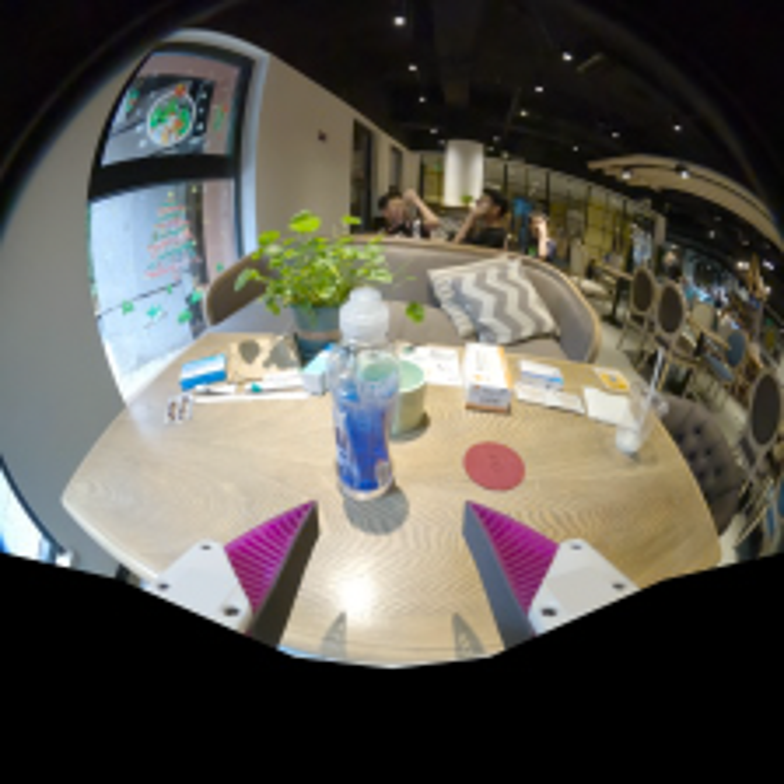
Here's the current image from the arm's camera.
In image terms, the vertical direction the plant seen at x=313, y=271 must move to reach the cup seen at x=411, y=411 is down.
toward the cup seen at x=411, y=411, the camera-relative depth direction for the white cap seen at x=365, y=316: farther
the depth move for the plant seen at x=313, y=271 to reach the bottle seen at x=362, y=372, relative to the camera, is closer
